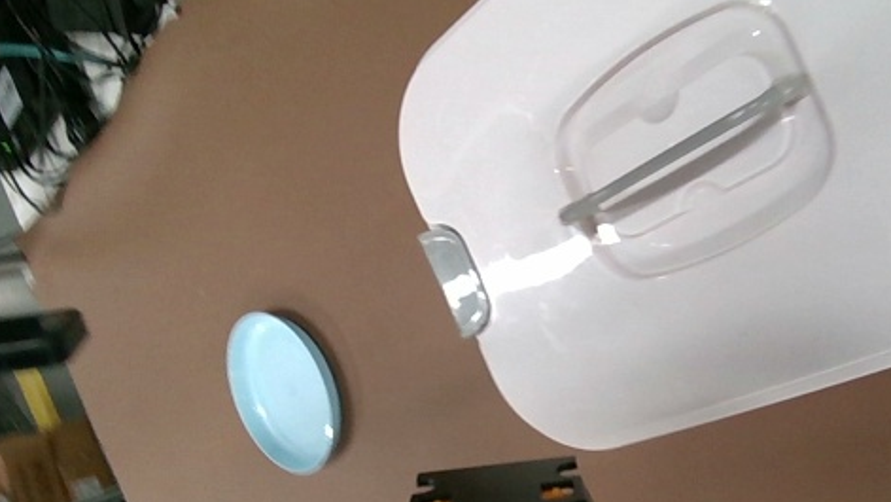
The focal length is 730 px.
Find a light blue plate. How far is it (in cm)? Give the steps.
Pixel: (280, 379)
Opposite edges: (258, 314), (311, 472)
Size in the image = sqrt((311 - 258)**2 + (472 - 314)**2) = 167 px
Real size ~ 18.5 cm
Depth = focal length * real size / size in the image = 730 * 18.5 / 167 = 80.9 cm
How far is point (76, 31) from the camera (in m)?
0.87
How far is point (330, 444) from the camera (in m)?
0.78
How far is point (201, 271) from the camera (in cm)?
87.9
